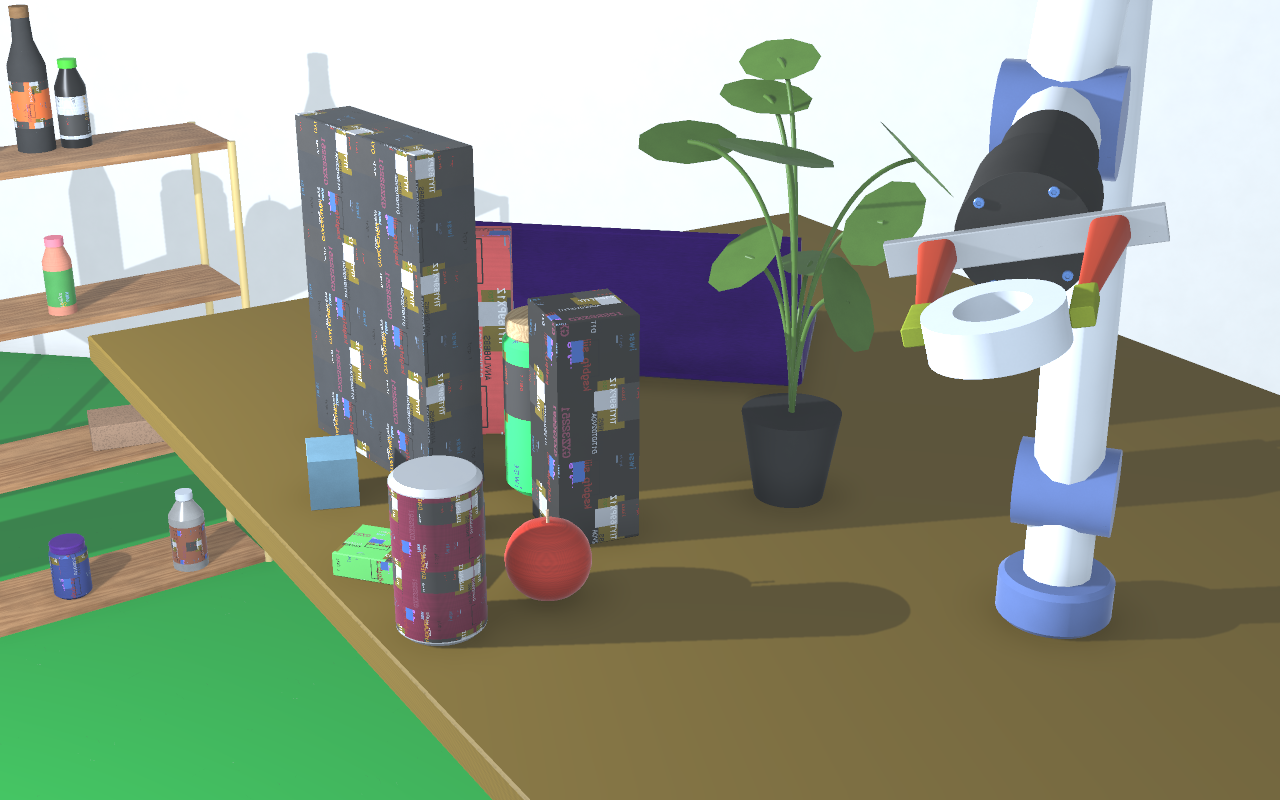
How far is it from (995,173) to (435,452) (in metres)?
0.72

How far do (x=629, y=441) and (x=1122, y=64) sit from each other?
49.4 centimetres

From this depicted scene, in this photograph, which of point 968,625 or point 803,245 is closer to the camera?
point 968,625

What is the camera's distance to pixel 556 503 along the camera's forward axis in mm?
1289

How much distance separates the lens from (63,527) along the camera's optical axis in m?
3.17

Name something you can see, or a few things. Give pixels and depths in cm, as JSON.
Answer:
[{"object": "can", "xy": [438, 549], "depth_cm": 112.8}]

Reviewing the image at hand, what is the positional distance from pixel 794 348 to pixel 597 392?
0.18m

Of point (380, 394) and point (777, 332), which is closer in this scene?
point (380, 394)

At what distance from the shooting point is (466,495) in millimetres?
1123

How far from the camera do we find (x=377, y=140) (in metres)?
1.32

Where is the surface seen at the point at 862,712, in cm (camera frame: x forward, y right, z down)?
(108.3, 14.7, 20.7)

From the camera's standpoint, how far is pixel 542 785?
3.302 ft

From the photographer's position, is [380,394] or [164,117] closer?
[380,394]

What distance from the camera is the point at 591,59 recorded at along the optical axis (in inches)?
139.91

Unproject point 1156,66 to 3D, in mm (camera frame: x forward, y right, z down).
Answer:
(3366, 1062, -686)

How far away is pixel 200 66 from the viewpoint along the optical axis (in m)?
3.71

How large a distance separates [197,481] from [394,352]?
2.12 meters

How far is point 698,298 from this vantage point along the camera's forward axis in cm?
154.5
